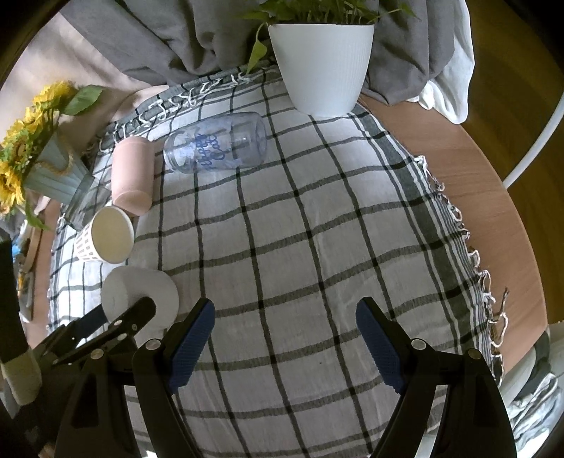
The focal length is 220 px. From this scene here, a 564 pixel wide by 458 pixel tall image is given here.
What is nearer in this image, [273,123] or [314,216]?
[314,216]

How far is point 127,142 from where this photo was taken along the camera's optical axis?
229 mm

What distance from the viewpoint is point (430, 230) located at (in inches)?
7.79

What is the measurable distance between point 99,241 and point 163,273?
9.5cm

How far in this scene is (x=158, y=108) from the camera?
33.4 centimetres

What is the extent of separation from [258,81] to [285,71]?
140 millimetres

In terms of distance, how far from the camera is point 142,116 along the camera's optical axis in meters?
0.33

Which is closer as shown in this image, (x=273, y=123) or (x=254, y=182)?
(x=254, y=182)

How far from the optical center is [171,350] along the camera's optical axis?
2.62 inches

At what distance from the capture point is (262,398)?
0.16 metres

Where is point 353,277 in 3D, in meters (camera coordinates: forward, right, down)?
(0.194, 0.064, 0.033)

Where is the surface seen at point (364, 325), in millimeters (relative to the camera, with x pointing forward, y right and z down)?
(97, 39, 41)

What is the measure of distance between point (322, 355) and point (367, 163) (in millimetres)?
218

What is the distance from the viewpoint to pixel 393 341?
0.07m

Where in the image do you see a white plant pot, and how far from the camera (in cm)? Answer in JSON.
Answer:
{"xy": [320, 67], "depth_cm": 19.9}

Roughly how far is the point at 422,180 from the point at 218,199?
0.813 ft

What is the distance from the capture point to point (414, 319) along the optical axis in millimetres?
169
